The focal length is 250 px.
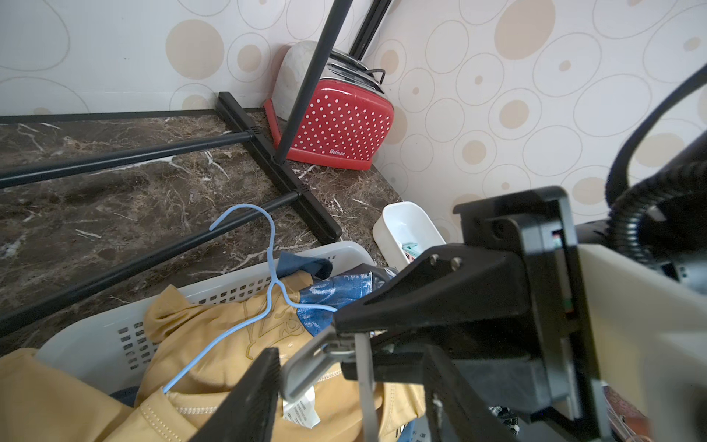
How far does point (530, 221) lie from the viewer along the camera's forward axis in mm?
101

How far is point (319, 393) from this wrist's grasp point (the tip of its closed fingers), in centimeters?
15.4

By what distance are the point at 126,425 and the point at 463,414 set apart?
8.70 inches

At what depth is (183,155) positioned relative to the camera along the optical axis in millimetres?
445

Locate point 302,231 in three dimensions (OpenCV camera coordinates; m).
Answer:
(-0.096, 0.021, 0.486)

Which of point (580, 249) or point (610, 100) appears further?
point (610, 100)

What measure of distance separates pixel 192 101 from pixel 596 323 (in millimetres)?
673

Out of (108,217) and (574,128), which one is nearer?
(108,217)

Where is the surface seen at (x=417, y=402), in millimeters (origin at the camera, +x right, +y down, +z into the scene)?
(67, 171, 247)

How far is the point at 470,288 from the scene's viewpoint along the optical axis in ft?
0.330

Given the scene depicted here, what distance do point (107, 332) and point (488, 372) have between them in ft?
0.923

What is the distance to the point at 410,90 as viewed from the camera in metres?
0.701

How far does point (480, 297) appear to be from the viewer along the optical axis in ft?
0.328

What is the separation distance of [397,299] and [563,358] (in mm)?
69

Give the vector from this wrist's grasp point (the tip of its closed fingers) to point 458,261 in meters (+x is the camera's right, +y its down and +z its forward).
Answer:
(0.053, -0.031, 0.027)

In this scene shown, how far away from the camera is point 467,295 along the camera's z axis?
101 mm

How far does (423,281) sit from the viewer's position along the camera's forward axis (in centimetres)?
14.1

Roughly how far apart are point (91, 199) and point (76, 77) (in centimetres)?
19.9

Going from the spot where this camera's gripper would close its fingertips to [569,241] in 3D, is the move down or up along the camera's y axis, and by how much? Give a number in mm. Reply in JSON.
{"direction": "up", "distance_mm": 42}

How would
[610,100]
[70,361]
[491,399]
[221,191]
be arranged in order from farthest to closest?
[610,100], [221,191], [70,361], [491,399]

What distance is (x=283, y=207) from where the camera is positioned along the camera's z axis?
19.57 inches

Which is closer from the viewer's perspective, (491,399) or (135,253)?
(491,399)

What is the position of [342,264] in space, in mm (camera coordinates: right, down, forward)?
(-13, 65, 396)

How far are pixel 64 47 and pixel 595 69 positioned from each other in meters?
0.895

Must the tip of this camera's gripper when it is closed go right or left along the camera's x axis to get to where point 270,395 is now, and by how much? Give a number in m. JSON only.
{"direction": "left", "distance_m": 0.027}

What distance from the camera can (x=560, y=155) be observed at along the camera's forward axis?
1.812 ft

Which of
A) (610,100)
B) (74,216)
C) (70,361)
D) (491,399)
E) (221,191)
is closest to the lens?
(491,399)
